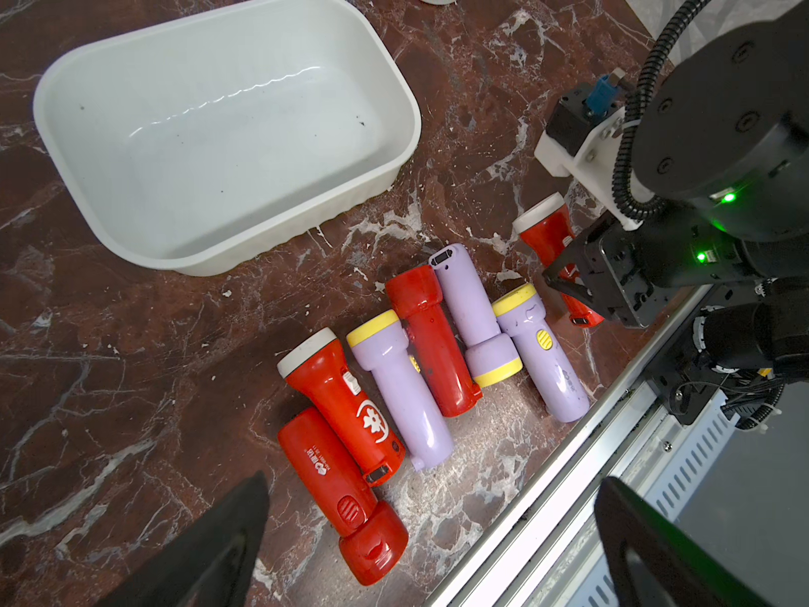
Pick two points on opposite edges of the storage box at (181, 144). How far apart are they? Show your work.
Actual size ≈ 24.9 cm
Opposite edges: (73, 199), (382, 43)
Size in pixels = √((382 − 73)² + (199 − 43)²) = 346 px
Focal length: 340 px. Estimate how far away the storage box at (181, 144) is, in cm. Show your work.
Distance = focal length × actual size ÷ size in pixels = 340 × 24.9 ÷ 346 = 24.5 cm
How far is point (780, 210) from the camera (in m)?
0.125
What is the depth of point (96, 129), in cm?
25.8
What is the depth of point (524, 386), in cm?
33.3
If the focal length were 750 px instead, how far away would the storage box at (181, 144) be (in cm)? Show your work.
Distance = focal length × actual size ÷ size in pixels = 750 × 24.9 ÷ 346 = 54.0 cm
